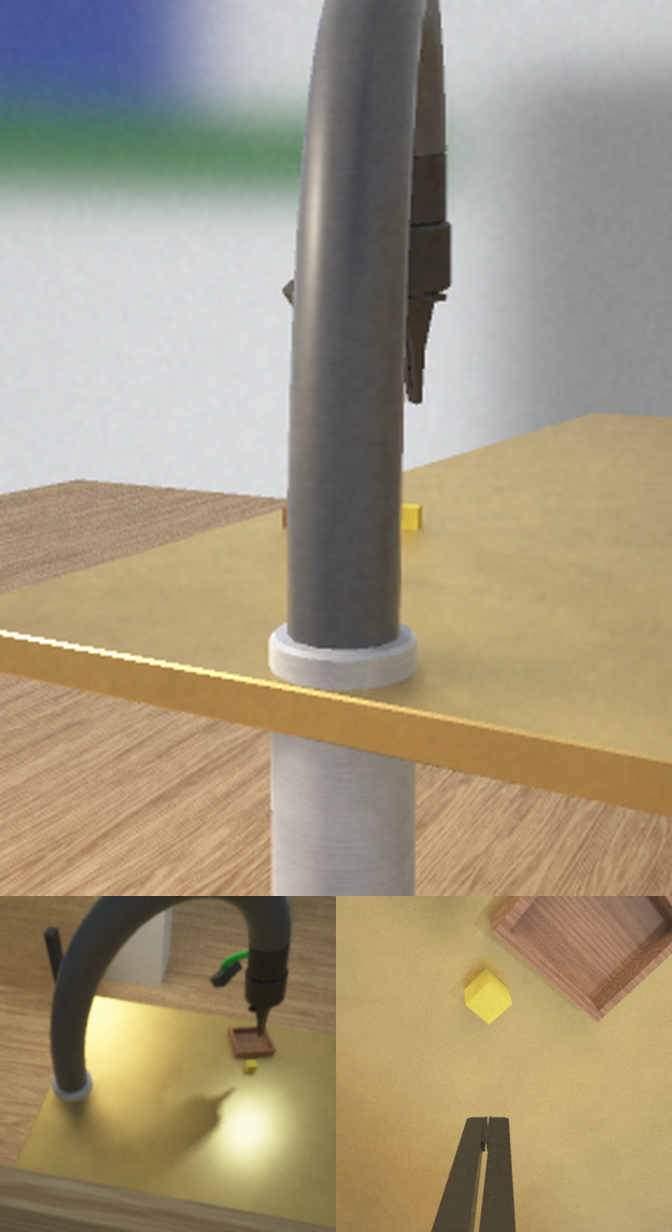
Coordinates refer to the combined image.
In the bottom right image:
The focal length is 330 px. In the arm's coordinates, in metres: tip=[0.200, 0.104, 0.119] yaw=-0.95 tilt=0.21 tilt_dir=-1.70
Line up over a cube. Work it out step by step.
Cube: at (487, 997)
Going straight down, the gripper lands at: (474, 1003)
Offset right in the image ≈ 0.009 m
Offset up in the image ≈ 0.004 m
Image right, in the arm's axes = (cos(yaw), sin(yaw)) = (cos(-0.95), sin(-0.95)) = (0.582, -0.813)
Image up, in the arm's axes = (-sin(yaw), cos(yaw)) = (0.813, 0.582)
Move = offset right × image right + offset up × image up = 0.009 × (0.582, -0.813) + 0.004 × (0.813, 0.582) = (0.008, -0.005) m
New position = tip + move = (0.200, 0.104) + (0.008, -0.005) = (0.208, 0.099) m
Distance to move = √(0.008² + (-0.005)²) = 0.009 m
Already lined up (within 0.02 m)? 0.009 < 0.02, so yes
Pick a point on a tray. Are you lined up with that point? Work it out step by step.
Tray: at (594, 941)
Going straight down, the gripper lands at: (474, 1003)
Offset right in the image ≈ 0.086 m
Offset up in the image ≈ 0.031 m
Image right, in the arm's axes = (cos(yaw), sin(yaw)) = (cos(-0.95), sin(-0.95)) = (0.582, -0.813)
Image up, in the arm's axes = (-sin(yaw), cos(yaw)) = (0.813, 0.582)
Move = offset right × image right + offset up × image up = 0.086 × (0.582, -0.813) + 0.031 × (0.813, 0.582) = (0.075, -0.052) m
New position = tip + move = (0.200, 0.104) + (0.075, -0.052) = (0.275, 0.052) m
Distance to move = √(0.075² + (-0.052)²) = 0.091 m
Lined up (within 0.02 m)? 0.091 ≥ 0.02, so no
